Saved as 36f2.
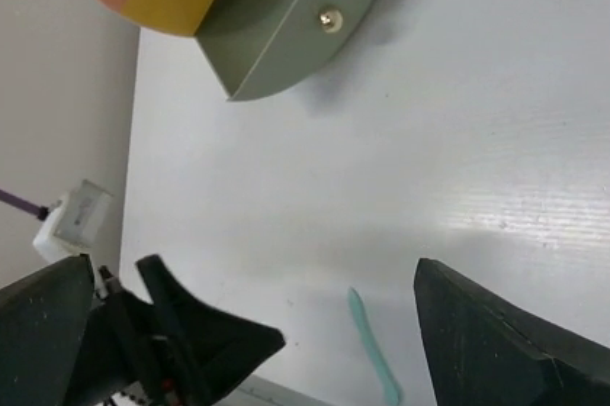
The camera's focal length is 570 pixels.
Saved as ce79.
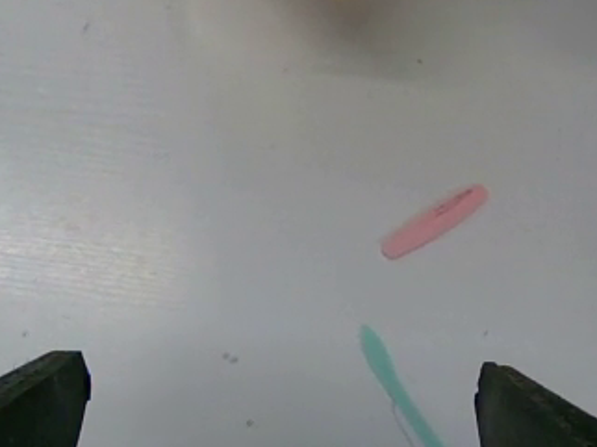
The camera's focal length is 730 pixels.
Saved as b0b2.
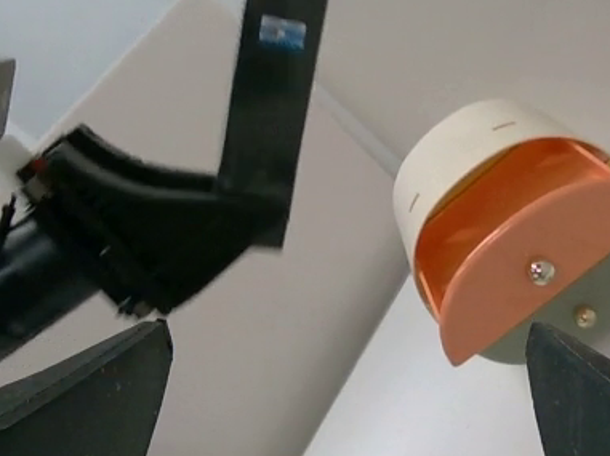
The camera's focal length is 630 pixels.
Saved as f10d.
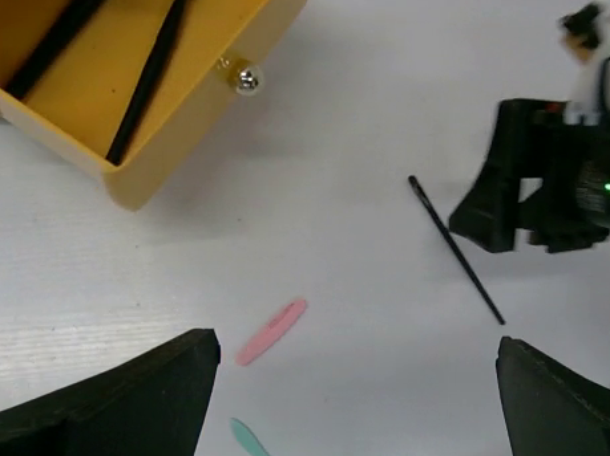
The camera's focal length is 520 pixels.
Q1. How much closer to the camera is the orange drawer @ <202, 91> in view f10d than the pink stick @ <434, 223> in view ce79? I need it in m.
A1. 0.148 metres.

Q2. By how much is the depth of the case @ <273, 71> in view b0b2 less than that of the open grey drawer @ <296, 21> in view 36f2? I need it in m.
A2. 0.154 metres.

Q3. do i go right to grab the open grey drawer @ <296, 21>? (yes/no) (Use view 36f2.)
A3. Yes.

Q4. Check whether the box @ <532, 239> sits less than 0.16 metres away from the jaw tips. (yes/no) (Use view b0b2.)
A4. No.

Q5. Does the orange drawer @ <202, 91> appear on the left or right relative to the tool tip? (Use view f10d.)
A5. Left.

